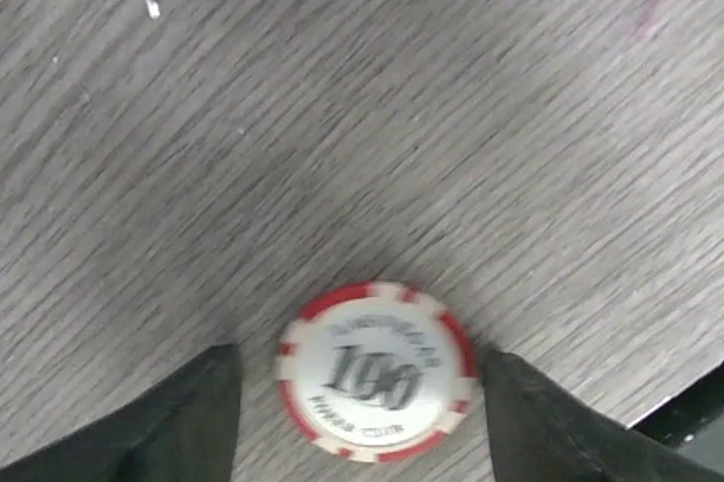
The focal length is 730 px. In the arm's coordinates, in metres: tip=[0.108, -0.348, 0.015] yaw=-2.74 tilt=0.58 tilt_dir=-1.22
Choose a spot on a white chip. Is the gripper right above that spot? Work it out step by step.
White chip: at (375, 348)
Going straight down, the gripper lands at: (357, 368)
Gap right in the picture ≈ 0.003 m
Gap up in the picture ≈ 0.007 m
Picture right, in the arm's axes = (cos(yaw), sin(yaw)) = (cos(-2.74), sin(-2.74)) = (-0.920, -0.391)
Picture up, in the arm's axes = (-sin(yaw), cos(yaw)) = (0.391, -0.920)
Move = gap right × picture right + gap up × picture up = 0.003 × (-0.920, -0.391) + 0.007 × (0.391, -0.920) = (0.000, -0.008) m
Goal = tip + move = (0.108, -0.348) + (0.000, -0.008) = (0.108, -0.356) m
Length of the move = √(0.000² + (-0.008)²) = 0.008 m
Lined up (within 0.02 m)? 0.008 < 0.02, so yes
